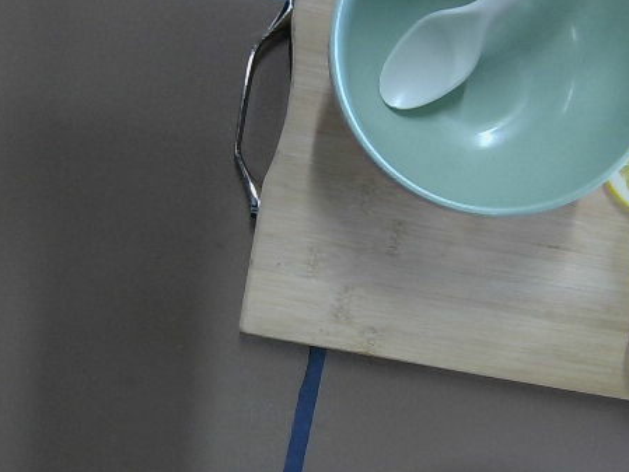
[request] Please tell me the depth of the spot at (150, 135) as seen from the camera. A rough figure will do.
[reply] About 34 cm.
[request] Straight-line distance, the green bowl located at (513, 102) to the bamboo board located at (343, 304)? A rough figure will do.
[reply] About 13 cm.
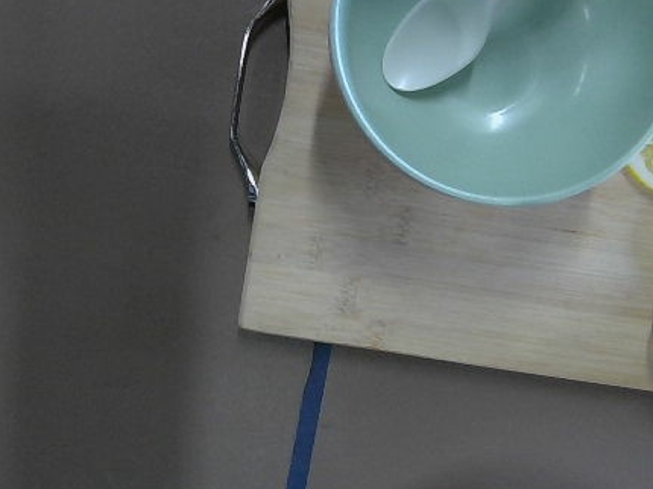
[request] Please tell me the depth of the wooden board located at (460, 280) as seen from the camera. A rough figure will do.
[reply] About 34 cm.
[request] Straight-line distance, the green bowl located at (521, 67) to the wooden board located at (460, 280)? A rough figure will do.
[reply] About 11 cm.
